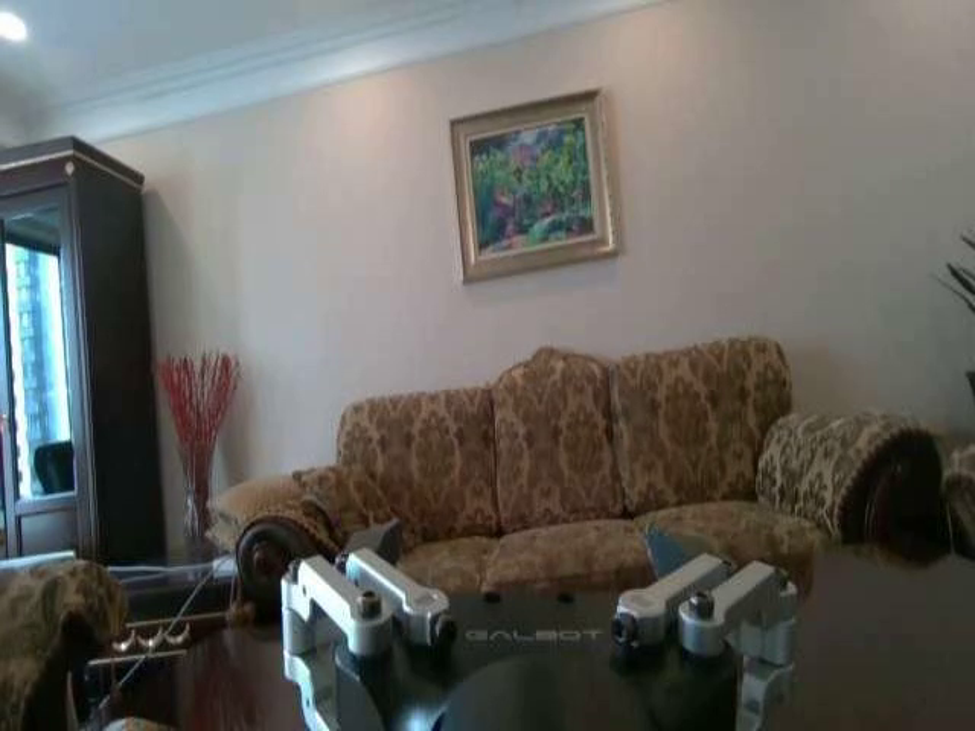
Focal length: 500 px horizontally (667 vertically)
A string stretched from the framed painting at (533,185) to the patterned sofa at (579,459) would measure 1.10 meters.
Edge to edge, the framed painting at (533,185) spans 0.81 meters.
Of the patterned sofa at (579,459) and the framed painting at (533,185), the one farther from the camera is the framed painting.
